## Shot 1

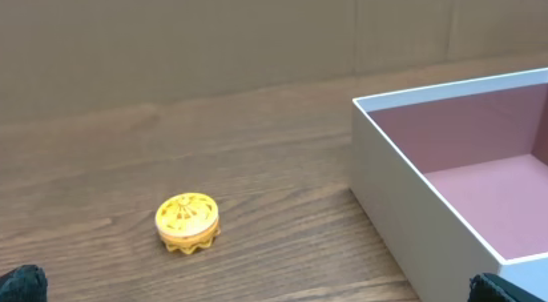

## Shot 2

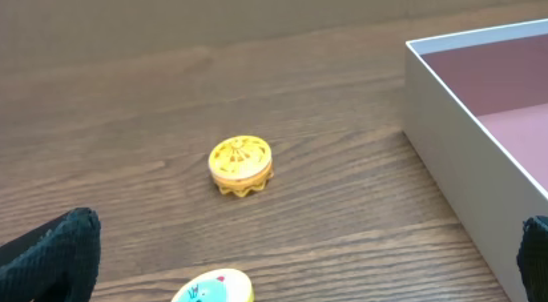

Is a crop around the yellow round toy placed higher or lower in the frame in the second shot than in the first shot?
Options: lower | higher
higher
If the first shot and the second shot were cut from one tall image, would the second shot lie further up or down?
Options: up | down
down
